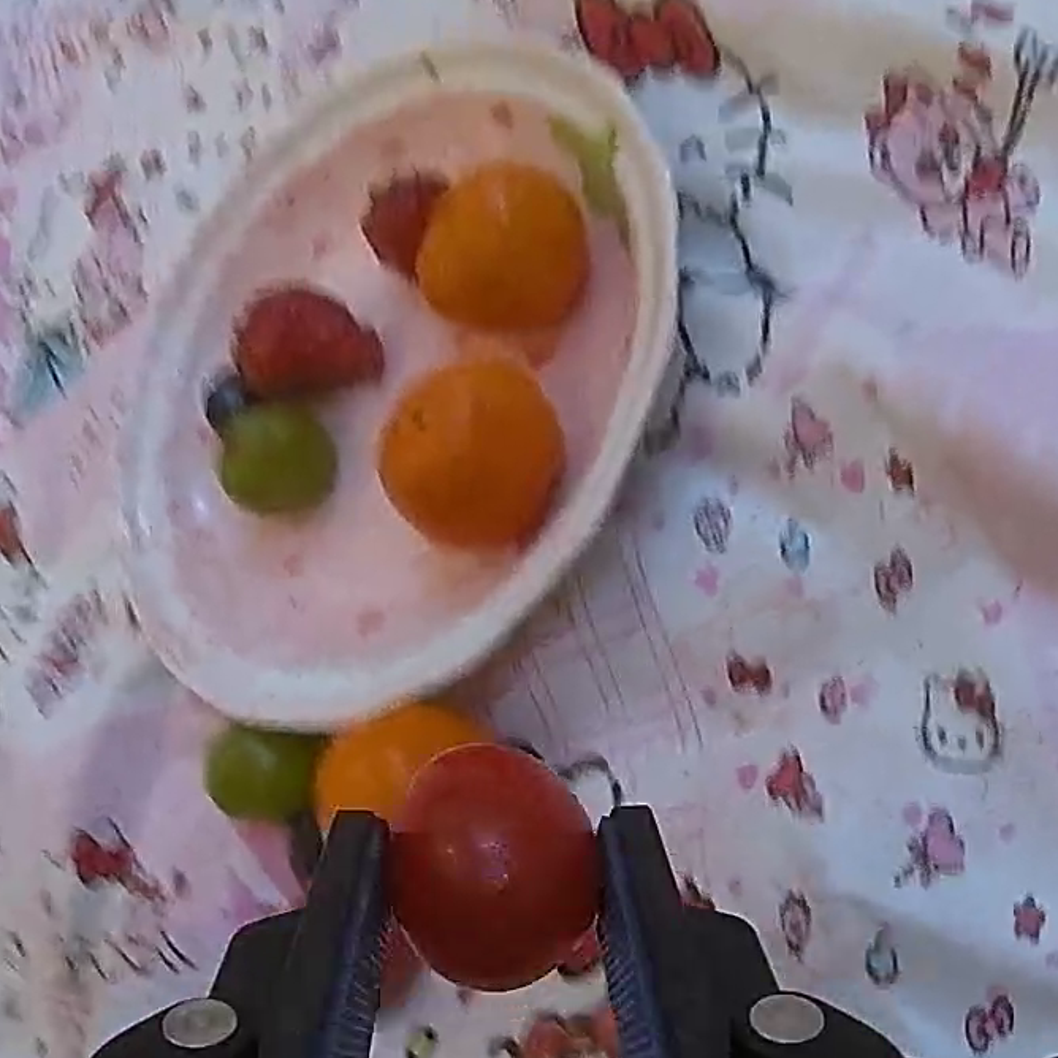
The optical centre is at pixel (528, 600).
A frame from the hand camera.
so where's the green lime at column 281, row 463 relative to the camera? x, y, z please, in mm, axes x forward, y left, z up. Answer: (266, 59, 35)
